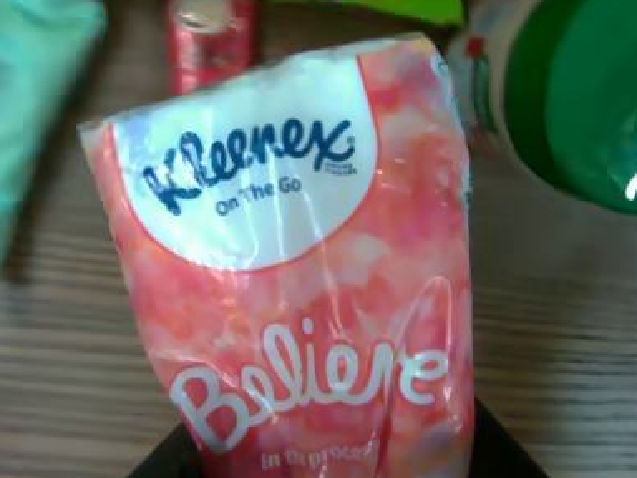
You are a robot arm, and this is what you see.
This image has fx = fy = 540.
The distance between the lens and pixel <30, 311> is 223mm.
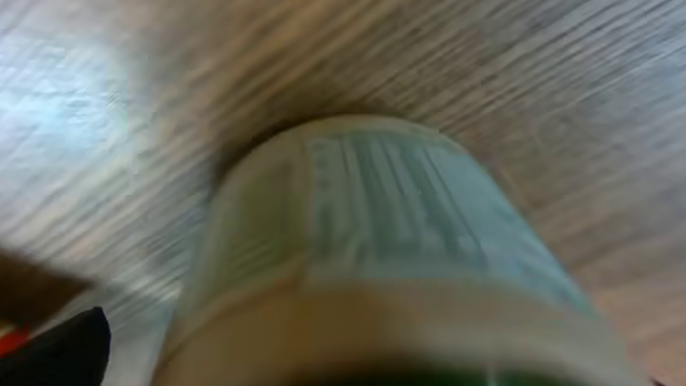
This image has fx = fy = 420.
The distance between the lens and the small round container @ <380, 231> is 63mm.
